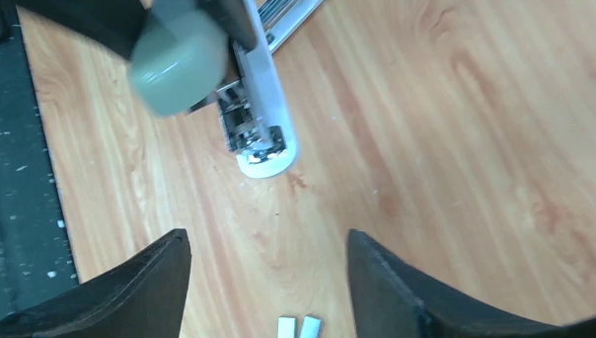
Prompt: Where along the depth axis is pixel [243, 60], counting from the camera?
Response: 166 millimeters.

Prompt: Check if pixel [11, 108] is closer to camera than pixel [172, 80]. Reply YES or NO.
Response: NO.

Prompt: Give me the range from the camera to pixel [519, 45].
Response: 345 millimeters.

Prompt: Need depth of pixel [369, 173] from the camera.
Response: 335 millimeters.

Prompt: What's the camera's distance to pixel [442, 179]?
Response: 327 millimeters.

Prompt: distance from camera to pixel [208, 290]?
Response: 329 millimeters.

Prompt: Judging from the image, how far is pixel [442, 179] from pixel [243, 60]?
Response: 213 millimeters.

